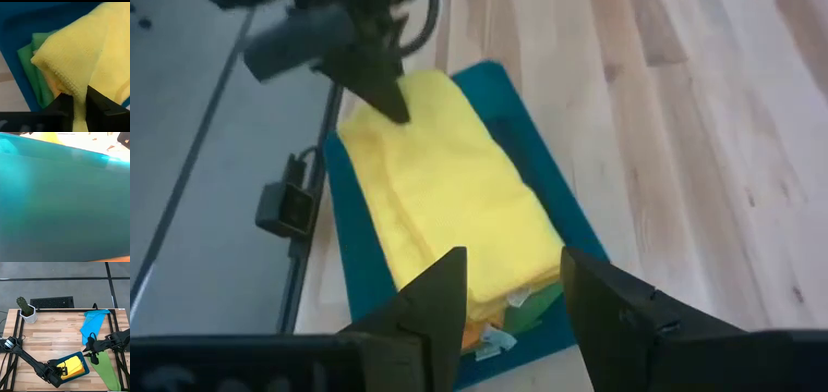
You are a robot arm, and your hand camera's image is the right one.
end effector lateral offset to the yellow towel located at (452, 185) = 3.2 centimetres left
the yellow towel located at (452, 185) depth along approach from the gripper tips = 15.4 centimetres
